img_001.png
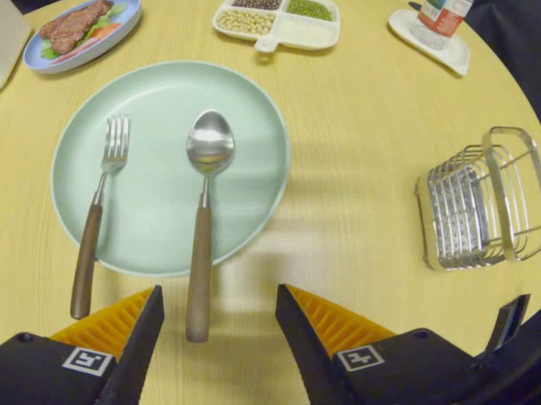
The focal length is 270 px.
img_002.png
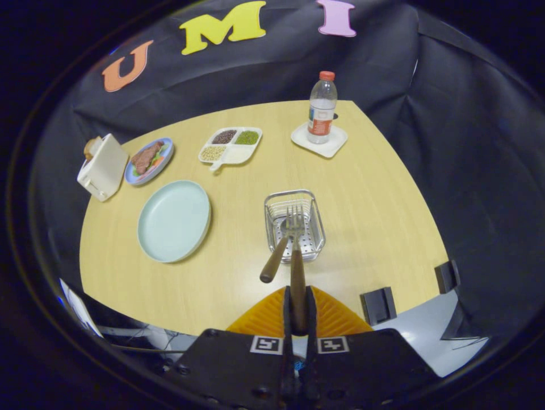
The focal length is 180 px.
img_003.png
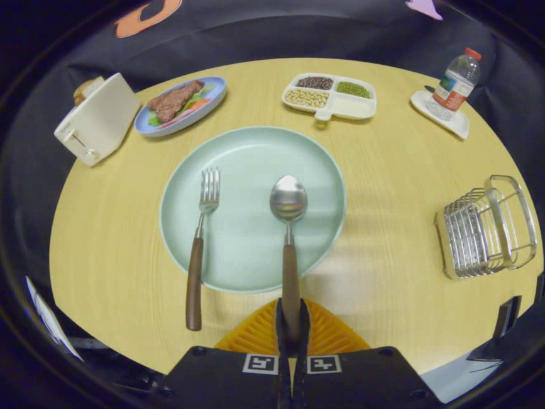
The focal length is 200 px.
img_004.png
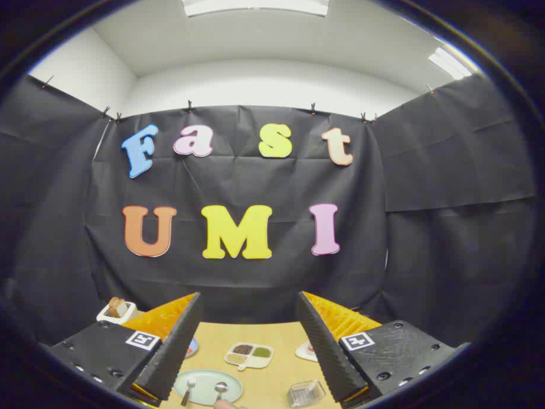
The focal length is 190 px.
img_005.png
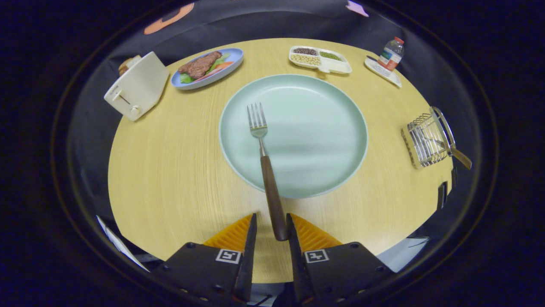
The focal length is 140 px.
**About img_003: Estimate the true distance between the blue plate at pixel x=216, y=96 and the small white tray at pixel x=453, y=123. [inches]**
18.7 inches

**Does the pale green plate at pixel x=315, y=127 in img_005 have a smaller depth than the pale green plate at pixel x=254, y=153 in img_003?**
yes

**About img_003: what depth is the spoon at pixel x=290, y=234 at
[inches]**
7.4 inches

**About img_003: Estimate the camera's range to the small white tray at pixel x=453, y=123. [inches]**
10.1 inches

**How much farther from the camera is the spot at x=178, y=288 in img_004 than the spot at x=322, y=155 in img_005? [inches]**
24.9 inches

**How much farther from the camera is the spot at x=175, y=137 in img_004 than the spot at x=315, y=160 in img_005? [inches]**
31.3 inches

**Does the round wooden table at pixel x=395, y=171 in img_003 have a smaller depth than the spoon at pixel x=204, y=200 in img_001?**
no

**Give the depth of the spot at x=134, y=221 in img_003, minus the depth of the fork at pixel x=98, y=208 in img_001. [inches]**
2.6 inches

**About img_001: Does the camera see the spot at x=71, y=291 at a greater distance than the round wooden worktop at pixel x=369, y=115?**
no

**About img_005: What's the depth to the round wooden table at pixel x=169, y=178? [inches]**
6.8 inches

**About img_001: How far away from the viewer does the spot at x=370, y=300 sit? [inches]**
7.9 inches

